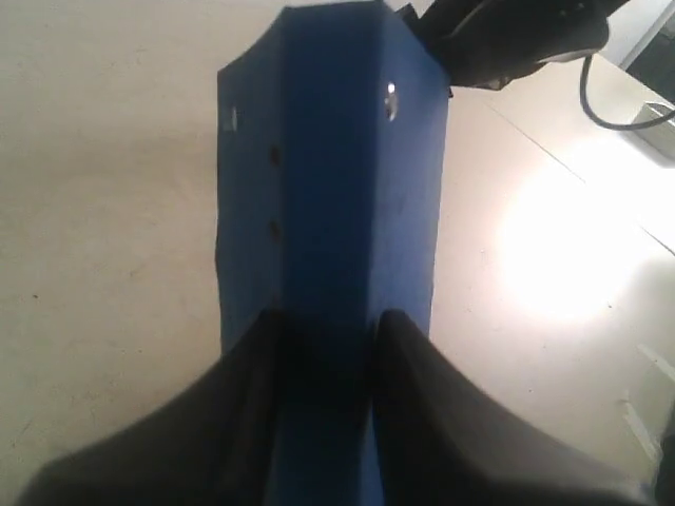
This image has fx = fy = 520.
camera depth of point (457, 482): 7.8 cm
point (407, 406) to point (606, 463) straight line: 3.9 cm
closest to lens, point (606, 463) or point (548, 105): point (606, 463)
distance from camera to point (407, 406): 9.4 cm
